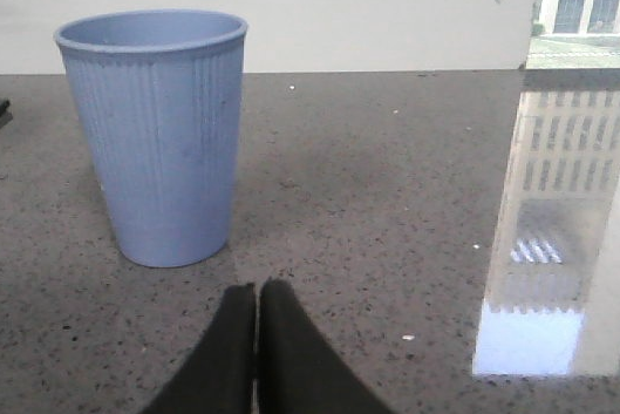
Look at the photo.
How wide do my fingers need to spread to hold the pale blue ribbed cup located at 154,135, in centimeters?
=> Around 6.6 cm, I'd say.
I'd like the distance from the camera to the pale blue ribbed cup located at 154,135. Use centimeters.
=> Somewhere near 23.4 cm.
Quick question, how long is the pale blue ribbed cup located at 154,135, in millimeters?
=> About 126 mm, I think.
